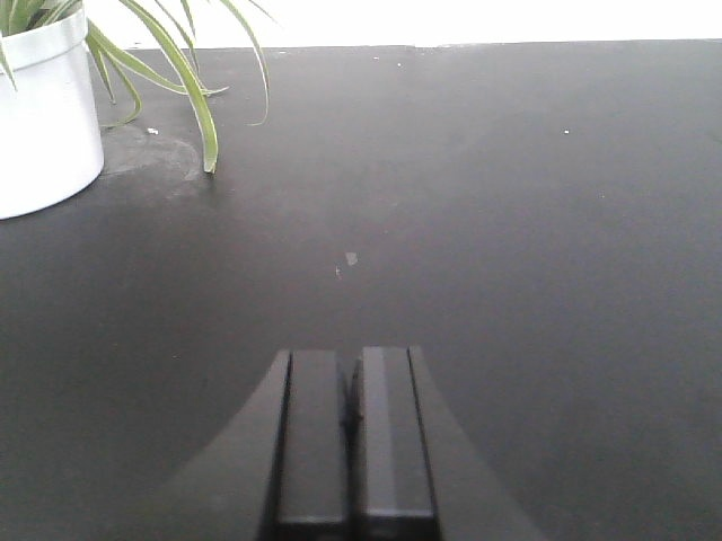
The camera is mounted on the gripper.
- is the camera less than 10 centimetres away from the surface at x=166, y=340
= no
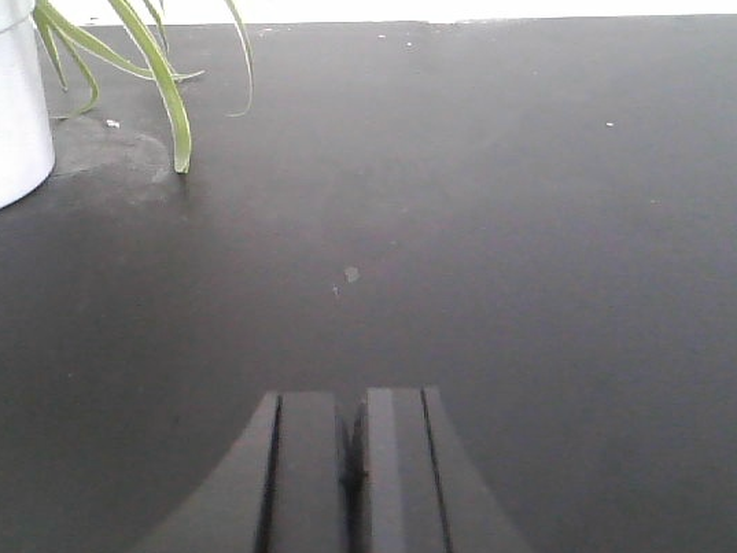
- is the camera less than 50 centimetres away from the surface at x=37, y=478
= yes
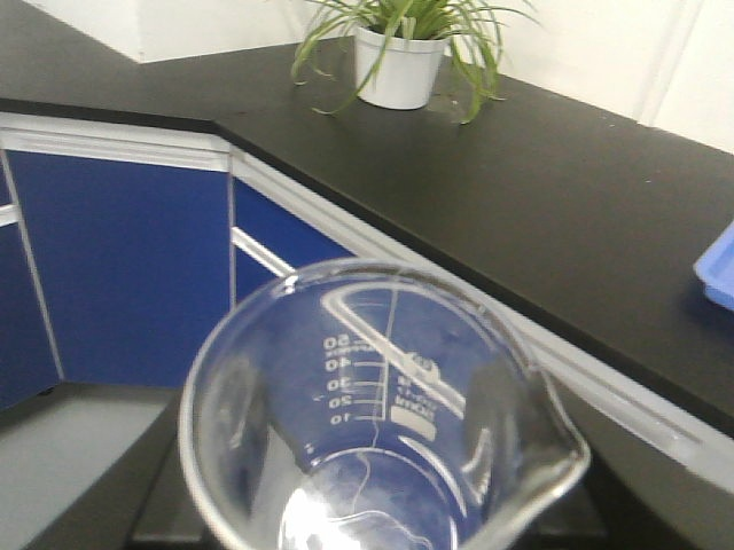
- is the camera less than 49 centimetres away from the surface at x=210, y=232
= no
